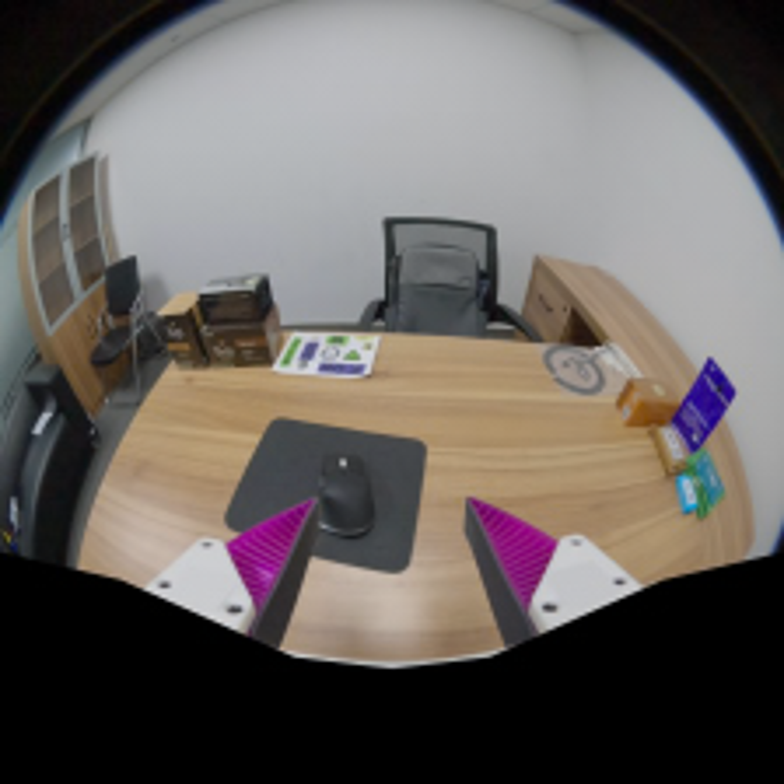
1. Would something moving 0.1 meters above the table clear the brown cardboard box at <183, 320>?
no
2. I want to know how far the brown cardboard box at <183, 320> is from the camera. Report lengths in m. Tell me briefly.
Roughly 0.485 meters.
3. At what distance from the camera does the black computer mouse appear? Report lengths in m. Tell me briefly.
Somewhere near 0.358 meters.
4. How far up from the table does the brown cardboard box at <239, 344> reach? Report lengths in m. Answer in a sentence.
I'd say 0.092 meters.
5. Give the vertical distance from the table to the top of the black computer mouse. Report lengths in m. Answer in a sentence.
Its top is 0.045 meters up.
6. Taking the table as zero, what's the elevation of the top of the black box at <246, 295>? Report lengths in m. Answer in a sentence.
Its top is 0.173 meters up.
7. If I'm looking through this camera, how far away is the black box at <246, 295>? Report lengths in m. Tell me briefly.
Estimated at 0.479 meters.
